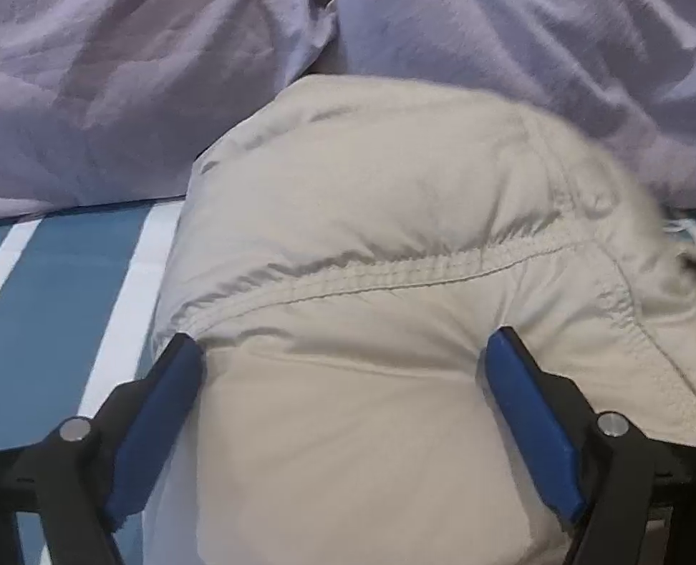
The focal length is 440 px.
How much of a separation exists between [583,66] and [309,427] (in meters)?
0.33

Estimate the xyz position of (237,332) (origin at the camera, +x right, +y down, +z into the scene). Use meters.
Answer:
(-0.031, 0.015, 0.123)

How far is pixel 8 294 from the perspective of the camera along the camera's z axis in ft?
0.81

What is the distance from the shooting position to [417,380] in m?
0.12

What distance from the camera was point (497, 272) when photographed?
0.13 meters

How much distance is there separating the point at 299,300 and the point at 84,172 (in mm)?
269

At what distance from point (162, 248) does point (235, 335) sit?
8.07 inches

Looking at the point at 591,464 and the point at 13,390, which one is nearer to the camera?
the point at 591,464

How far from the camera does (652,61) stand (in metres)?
0.30

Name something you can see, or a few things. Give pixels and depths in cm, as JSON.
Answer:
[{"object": "beige padded jacket", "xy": [419, 333], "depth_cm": 12.3}]

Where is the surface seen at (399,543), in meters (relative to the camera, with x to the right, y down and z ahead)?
(0.012, 0.062, 0.090)

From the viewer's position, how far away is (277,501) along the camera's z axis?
0.321ft

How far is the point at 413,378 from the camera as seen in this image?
0.398 ft

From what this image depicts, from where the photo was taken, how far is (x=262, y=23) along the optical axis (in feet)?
0.96

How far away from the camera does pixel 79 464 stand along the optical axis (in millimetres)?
66

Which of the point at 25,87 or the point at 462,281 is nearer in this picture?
the point at 462,281

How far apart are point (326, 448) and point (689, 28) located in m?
0.49
